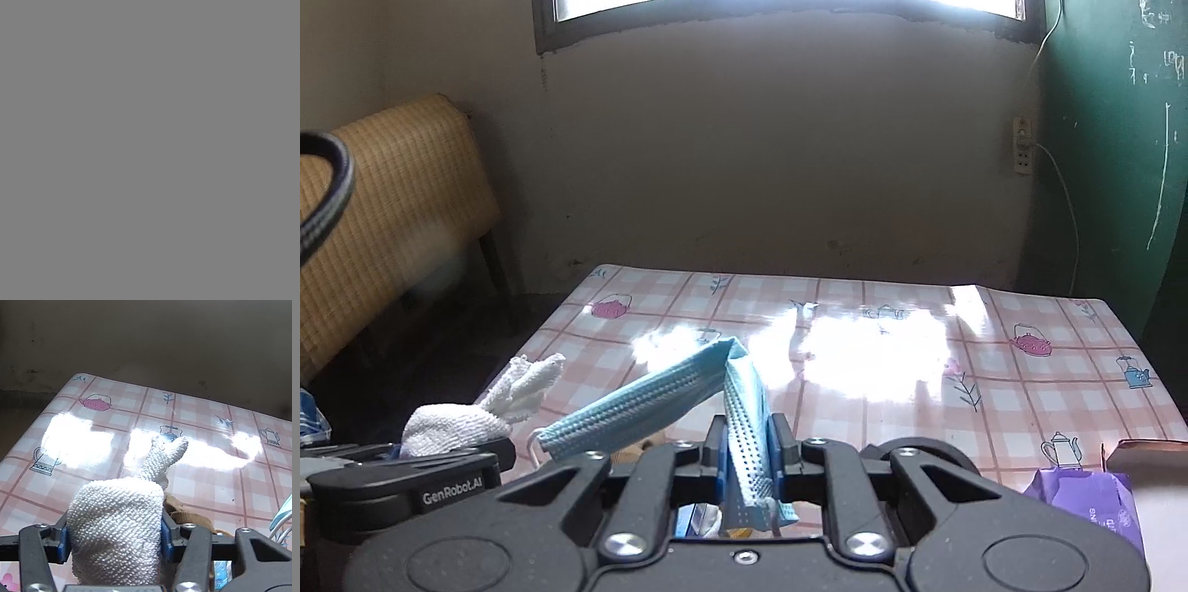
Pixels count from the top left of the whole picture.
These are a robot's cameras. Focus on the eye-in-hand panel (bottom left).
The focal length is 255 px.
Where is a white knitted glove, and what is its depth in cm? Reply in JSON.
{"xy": [116, 530], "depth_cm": 10.3}
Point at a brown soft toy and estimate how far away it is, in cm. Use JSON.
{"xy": [188, 516], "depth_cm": 22.9}
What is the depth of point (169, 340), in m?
0.978
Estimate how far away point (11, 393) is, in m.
1.208
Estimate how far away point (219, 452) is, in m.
0.422
